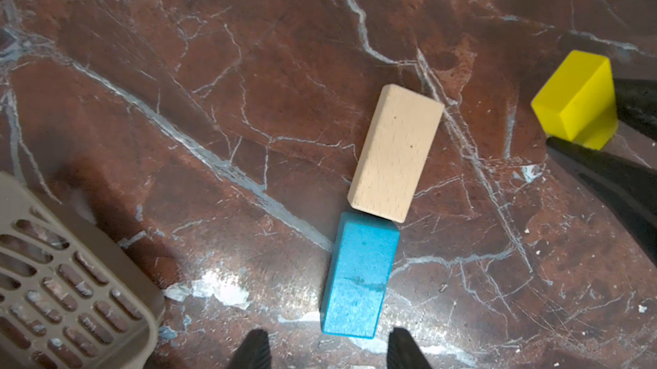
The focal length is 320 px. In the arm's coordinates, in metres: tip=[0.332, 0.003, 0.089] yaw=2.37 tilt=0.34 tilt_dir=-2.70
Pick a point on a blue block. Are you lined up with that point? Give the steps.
Blue block: pixel (366, 235)
Going straight down, the gripper lands at: (311, 242)
Error right in the picture ≈ 0.026 m
Error up in the picture ≈ 0.007 m
Picture right, in the arm's axes = (cos(yaw), sin(yaw)) = (cos(2.37), sin(2.37)) = (-0.717, 0.697)
Picture up, in the arm's axes = (-sin(yaw), cos(yaw)) = (-0.697, -0.717)
Move = error right × picture right + error up × picture up = 0.026 × (-0.717, 0.697) + 0.007 × (-0.697, -0.717) = (-0.024, 0.013) m
Target = tip + move = (0.332, 0.003) + (-0.024, 0.013) = (0.308, 0.016) m
Length of the move = √((-0.024)² + 0.013²) = 0.027 m
Lined up (within 0.02 m)? 0.027 ≥ 0.02, so no
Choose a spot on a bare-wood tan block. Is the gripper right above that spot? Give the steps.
Bare-wood tan block: pixel (407, 113)
Going straight down, the gripper lands at: (311, 242)
Error right in the picture ≈ 0.045 m
Error up in the picture ≈ 0.064 m
Picture right, in the arm's axes = (cos(yaw), sin(yaw)) = (cos(2.37), sin(2.37)) = (-0.717, 0.697)
Picture up, in the arm's axes = (-sin(yaw), cos(yaw)) = (-0.697, -0.717)
Move = error right × picture right + error up × picture up = 0.045 × (-0.717, 0.697) + 0.064 × (-0.697, -0.717) = (-0.077, -0.015) m
Target = tip + move = (0.332, 0.003) + (-0.077, -0.015) = (0.255, -0.012) m
Length of the move = √((-0.077)² + (-0.015)²) = 0.078 m
Lined up (within 0.02 m)? 0.078 ≥ 0.02, so no
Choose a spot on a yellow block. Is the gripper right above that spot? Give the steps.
Yellow block: pixel (573, 105)
Going straight down, the gripper lands at: (311, 242)
Error right in the picture ≈ 0.096 m
Error up in the picture ≈ 0.067 m
Picture right, in the arm's axes = (cos(yaw), sin(yaw)) = (cos(2.37), sin(2.37)) = (-0.717, 0.697)
Picture up, in the arm's axes = (-sin(yaw), cos(yaw)) = (-0.697, -0.717)
Move = error right × picture right + error up × picture up = 0.096 × (-0.717, 0.697) + 0.067 × (-0.697, -0.717) = (-0.116, 0.019) m
Target = tip + move = (0.332, 0.003) + (-0.116, 0.019) = (0.216, 0.022) m
Length of the move = √((-0.116)² + 0.019²) = 0.118 m
Lined up (within 0.02 m)? 0.118 ≥ 0.02, so no
